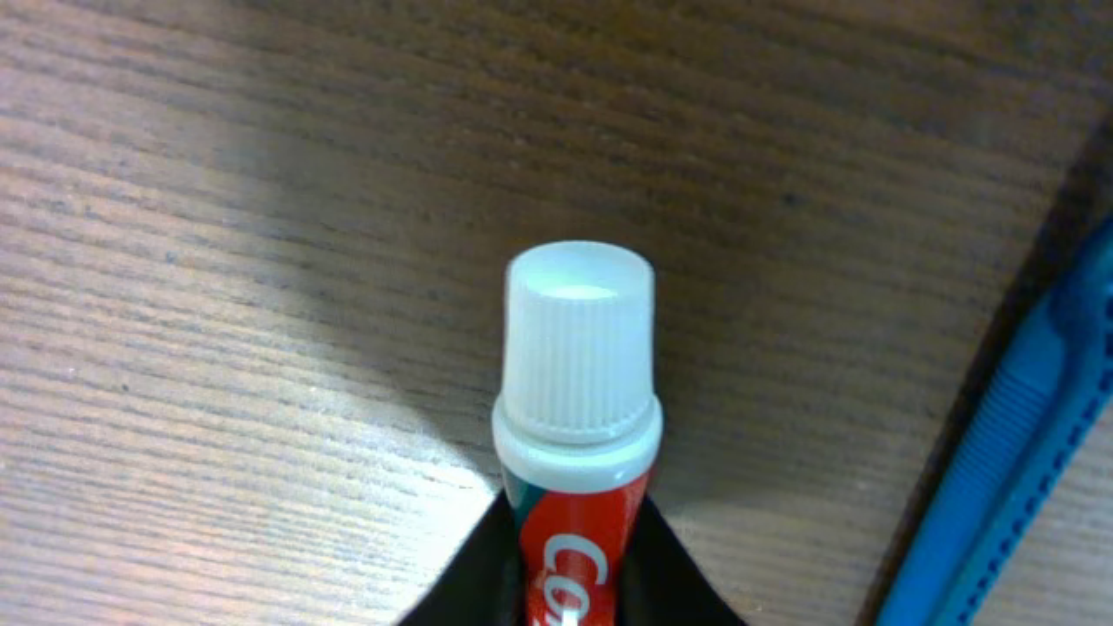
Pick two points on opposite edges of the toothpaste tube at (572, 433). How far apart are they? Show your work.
Physical size ≈ 2.1 cm
Endpoints: (494, 433), (659, 433)
Apparent size = 659 - 494 = 165 px
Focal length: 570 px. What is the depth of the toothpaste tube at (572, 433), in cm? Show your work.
Distance from the camera = focal length × physical size / apparent size = 570 × 2.1 / 165 = 7.3 cm
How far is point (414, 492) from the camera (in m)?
0.097
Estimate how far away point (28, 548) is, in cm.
10.9
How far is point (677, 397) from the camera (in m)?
0.084
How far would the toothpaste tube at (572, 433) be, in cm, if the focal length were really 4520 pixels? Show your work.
Distance from the camera = focal length × physical size / apparent size = 4520 × 2.1 / 165 = 57.5 cm
